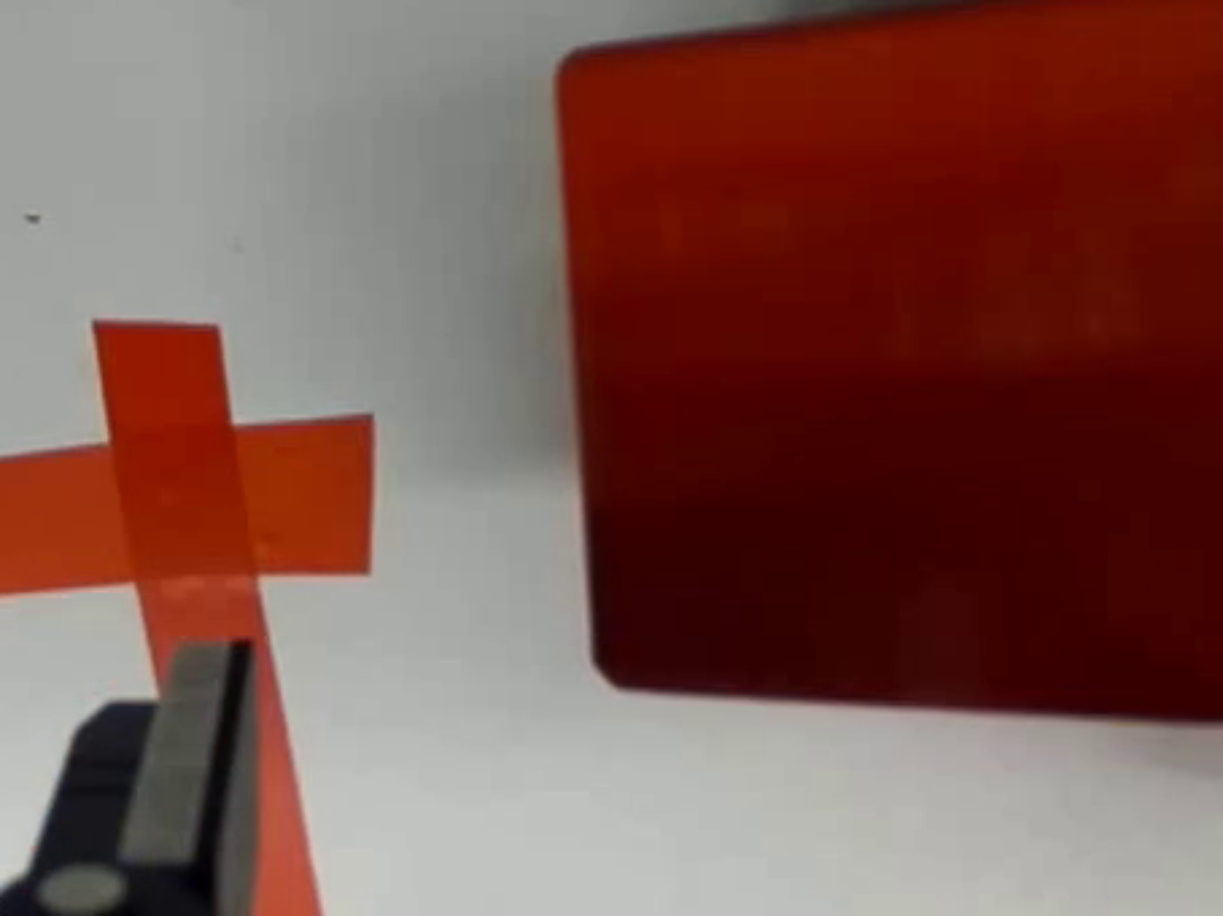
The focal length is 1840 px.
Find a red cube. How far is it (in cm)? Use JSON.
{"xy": [925, 219], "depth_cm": 12.7}
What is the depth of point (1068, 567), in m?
0.126
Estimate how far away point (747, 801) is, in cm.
19.5
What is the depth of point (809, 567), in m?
0.135
